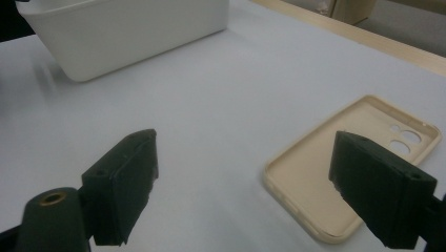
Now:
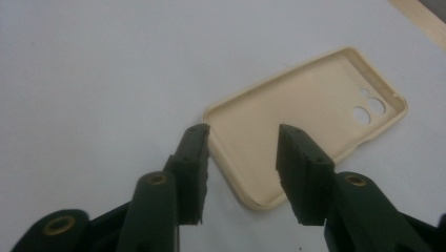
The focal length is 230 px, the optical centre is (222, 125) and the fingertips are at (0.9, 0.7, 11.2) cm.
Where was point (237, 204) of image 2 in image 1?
[312, 240]
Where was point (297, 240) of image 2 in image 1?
out of view
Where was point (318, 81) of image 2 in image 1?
[350, 126]
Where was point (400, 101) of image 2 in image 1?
[431, 128]
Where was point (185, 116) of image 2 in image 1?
[245, 177]
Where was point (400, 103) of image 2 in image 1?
[432, 130]
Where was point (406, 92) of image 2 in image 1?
[434, 120]
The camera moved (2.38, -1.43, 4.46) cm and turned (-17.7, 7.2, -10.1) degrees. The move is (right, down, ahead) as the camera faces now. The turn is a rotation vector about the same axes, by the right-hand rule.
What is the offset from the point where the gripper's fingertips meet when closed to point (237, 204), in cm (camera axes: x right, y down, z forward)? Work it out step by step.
Same point in image 1: (312, 240)
Lens distortion: small
With the camera's turn undone = (312, 240) rotated by (17.7, -7.2, 10.1) degrees = (260, 168)
Disparity in y = 168 - 204 = -36 px
Pixels from centre = 168 - 125 = 43 px
Depth = (focal length × move down - pixels from centre × move ahead) / disparity = (230 × (-1.43) - 43 × 4.46) / (-36) = (-328.9 - 191.78) / (-36) = -520.68 / (-36) = 14.5 cm
Right of the camera = (x - centre x) × depth / focal length = (237 - 222) × 14.5 / 230 = 0.9 cm
Down from the camera = (y - centre y) × depth / focal length = (204 - 125) × 14.5 / 230 = 5.0 cm
From the fingertips = (right, down, depth) - fingertips = (0.9, 5.0, 14.5) - (0.9, 0.7, 11.2) = (0.0, 4.3, 3.3) cm
Between the fingers? no
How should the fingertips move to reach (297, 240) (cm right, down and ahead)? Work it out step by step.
Same point in image 1: out of view, so can't triangulate
Depth by eye ≈ 14.6 cm
Right of the camera = (x - centre x) × depth / focal length = (297 - 222) × 14.6 / 230 = 4.8 cm
Down from the camera = (y - centre y) × depth / focal length = (240 - 125) × 14.6 / 230 = 7.3 cm
From the fingertips = (right, down, depth) - fingertips = (4.8, 7.3, 14.6) - (0.9, 0.7, 11.2) = (3.9, 6.6, 3.4) cm
Between the fingers? no
